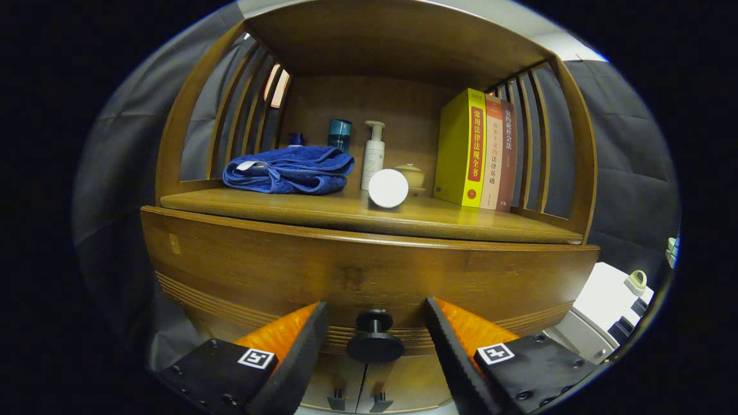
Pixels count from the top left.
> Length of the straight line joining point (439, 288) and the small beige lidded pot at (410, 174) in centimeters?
Roughly 37.3cm.
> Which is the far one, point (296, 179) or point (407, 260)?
Point (296, 179), by depth.
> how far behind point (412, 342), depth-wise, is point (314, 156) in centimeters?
by 18.7cm
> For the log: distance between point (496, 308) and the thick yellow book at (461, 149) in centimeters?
It's about 36.0cm.
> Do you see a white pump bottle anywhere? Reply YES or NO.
YES
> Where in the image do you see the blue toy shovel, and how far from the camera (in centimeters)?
The camera can't see the blue toy shovel from here.
